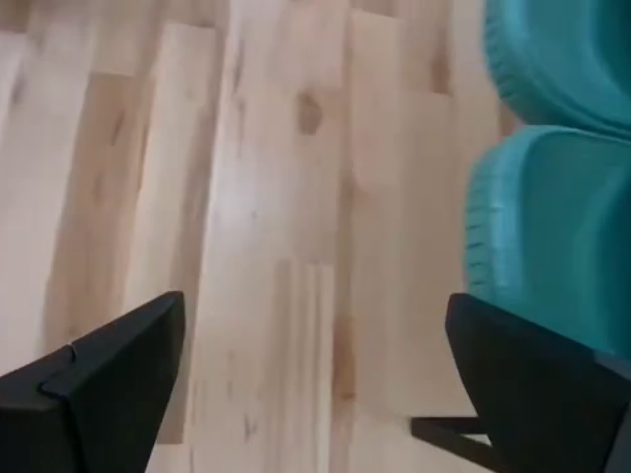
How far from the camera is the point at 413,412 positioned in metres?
0.29

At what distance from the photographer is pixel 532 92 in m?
0.14

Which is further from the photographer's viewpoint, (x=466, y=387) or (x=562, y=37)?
(x=562, y=37)

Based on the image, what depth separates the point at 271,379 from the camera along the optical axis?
0.27m

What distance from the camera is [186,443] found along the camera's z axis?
247 mm

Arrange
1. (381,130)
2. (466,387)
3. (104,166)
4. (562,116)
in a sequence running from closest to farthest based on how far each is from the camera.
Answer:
(466,387), (562,116), (104,166), (381,130)

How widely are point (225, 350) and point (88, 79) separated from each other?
0.669ft

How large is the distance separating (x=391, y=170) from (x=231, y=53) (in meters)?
0.15

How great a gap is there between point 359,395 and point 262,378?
0.213ft

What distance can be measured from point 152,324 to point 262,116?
0.25m

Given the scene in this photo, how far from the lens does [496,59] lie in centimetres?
14.9

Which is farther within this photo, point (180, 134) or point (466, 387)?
point (180, 134)

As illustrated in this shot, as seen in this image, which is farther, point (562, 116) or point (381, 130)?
point (381, 130)

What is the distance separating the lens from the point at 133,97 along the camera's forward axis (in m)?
0.29

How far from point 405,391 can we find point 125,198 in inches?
8.80

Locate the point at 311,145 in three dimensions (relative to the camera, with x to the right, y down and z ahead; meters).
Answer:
(-0.003, -0.066, 0.313)

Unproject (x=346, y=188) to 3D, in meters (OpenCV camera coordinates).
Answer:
(0.021, -0.035, 0.313)

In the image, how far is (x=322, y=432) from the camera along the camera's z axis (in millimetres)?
269

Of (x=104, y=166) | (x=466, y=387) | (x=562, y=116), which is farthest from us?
(x=104, y=166)

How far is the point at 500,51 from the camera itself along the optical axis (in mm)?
148

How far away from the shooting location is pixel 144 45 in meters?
0.30

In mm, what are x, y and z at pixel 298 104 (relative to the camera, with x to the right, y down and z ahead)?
(-13, -98, 318)

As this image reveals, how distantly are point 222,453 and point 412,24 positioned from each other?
1.159ft
